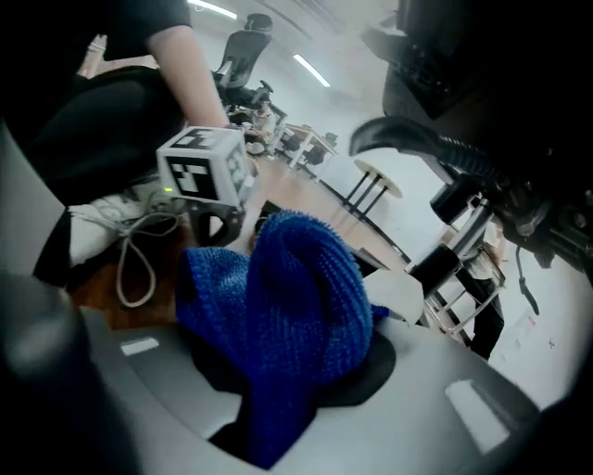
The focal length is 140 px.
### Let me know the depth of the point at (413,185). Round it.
About 190 cm.

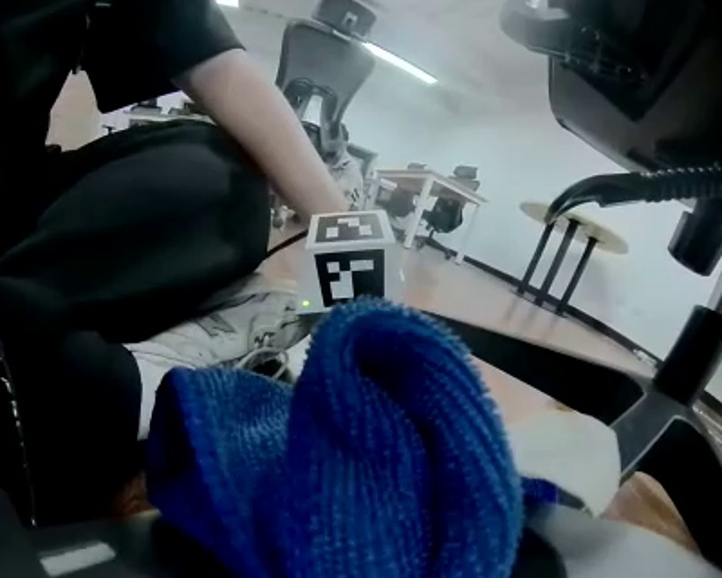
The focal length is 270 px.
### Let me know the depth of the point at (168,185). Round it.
About 20 cm.

